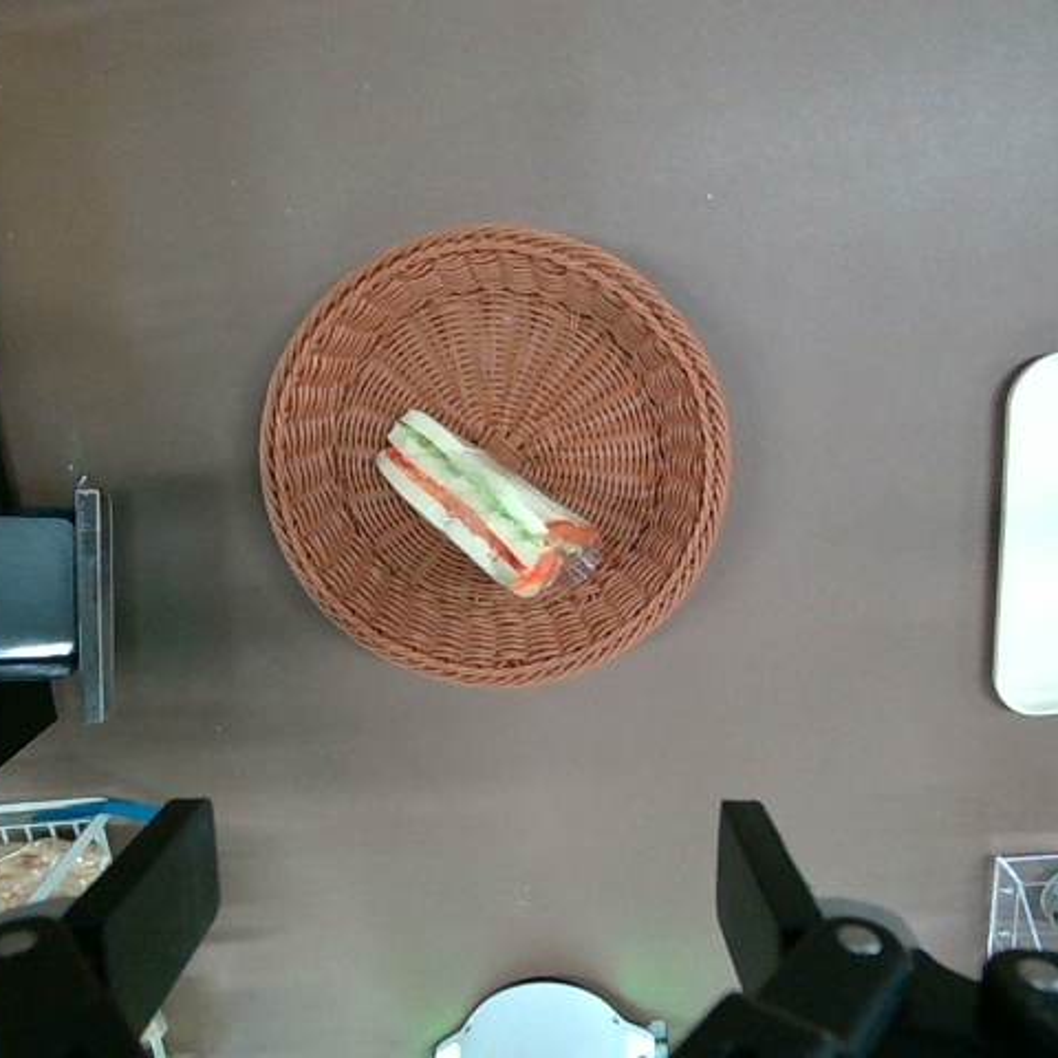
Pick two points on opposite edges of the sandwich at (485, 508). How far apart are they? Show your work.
True size ≈ 5.3 cm
Endpoints: (459, 547), (510, 473)
Size in the image = √((510 - 459)² + (547 - 473)²) = 90 px
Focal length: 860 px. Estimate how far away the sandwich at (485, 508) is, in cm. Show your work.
Depth = focal length × true size / size in the image = 860 × 5.3 / 90 = 50.6 cm
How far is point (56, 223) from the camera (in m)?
0.546
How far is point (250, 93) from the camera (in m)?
0.524
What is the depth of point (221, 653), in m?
0.632
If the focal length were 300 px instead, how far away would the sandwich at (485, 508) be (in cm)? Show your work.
Depth = focal length × true size / size in the image = 300 × 5.3 / 90 = 17.7 cm
